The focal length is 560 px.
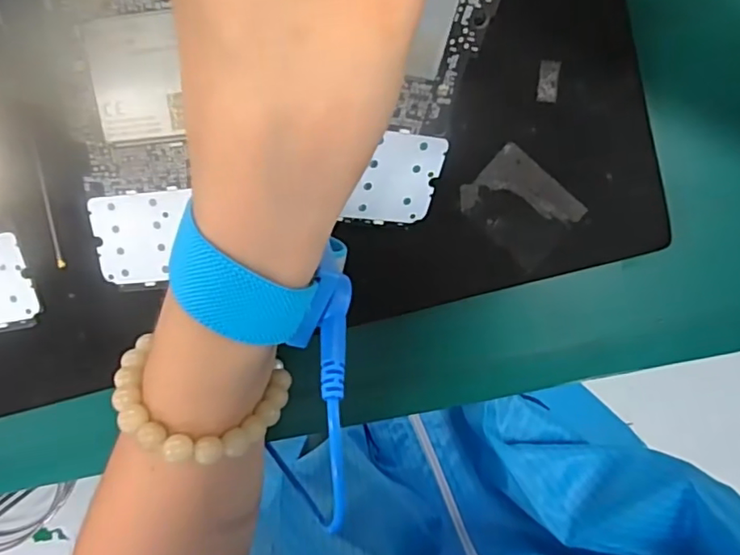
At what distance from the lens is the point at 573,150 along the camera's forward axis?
0.203m

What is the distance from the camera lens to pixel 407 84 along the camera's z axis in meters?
0.175

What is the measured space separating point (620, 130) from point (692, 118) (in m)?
0.064

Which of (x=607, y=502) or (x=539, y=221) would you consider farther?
(x=607, y=502)

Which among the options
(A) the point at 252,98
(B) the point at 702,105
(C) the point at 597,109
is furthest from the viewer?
(B) the point at 702,105

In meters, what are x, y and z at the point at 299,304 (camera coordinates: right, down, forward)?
(-0.019, 0.007, 0.149)

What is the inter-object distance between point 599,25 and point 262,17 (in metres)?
0.134

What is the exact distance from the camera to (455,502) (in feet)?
1.195

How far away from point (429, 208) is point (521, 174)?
3.6 centimetres

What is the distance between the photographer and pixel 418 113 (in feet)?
0.596

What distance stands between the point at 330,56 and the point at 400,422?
305 mm

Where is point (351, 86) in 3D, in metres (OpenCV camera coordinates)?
(-0.004, -0.041, 0.120)

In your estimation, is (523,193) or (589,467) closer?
(523,193)

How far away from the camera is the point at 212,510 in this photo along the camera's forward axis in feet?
0.605

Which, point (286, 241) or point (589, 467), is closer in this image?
point (286, 241)

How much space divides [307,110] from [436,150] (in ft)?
0.264

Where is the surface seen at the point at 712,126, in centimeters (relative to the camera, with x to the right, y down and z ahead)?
(14.5, -6.4, 23.9)

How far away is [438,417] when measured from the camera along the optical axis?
388mm

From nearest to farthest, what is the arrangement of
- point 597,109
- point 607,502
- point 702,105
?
1. point 597,109
2. point 702,105
3. point 607,502

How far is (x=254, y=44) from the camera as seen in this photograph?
116 mm

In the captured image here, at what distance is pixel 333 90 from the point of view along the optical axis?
0.392 ft

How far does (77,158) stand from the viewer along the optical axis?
199 mm

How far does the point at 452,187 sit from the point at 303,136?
96mm
